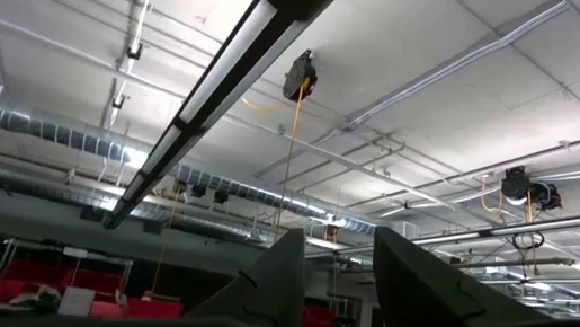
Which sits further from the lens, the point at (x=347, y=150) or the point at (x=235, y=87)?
the point at (x=347, y=150)
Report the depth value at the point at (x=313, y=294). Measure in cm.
roughly 524 cm
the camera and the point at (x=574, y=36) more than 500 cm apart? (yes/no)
no
